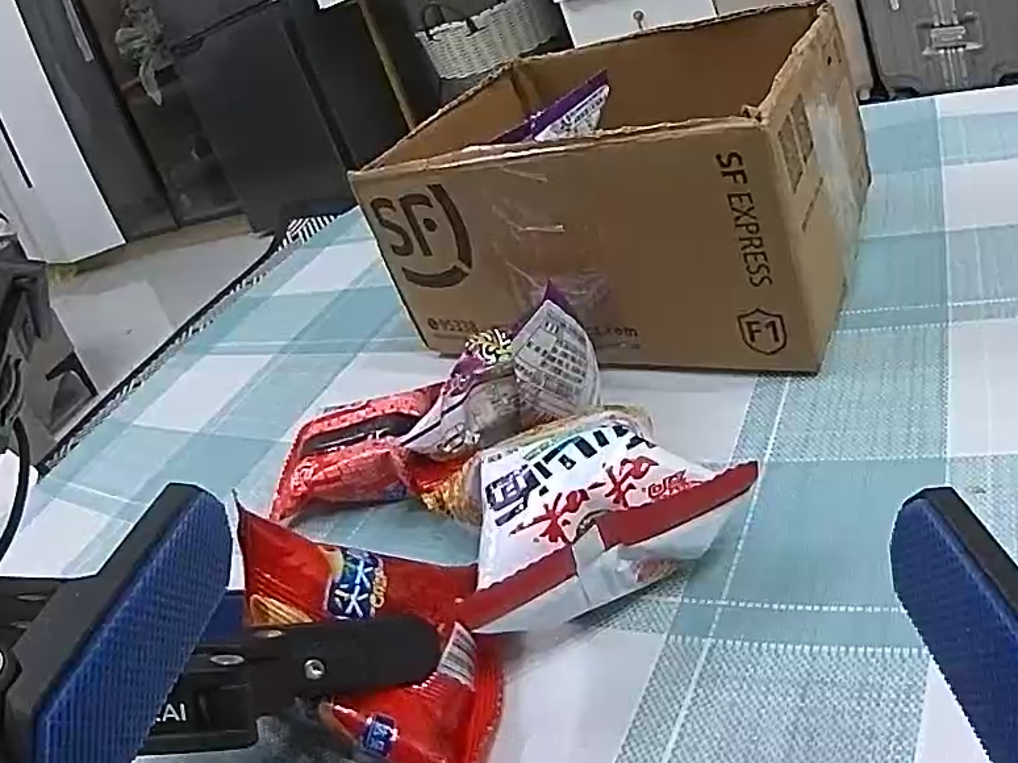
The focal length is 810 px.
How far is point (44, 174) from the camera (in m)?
2.864
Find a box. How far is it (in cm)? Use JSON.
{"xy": [695, 230], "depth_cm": 27.6}
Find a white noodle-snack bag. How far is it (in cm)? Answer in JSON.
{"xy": [592, 509], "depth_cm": 20.1}
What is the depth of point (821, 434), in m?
0.259
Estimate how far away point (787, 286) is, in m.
0.270
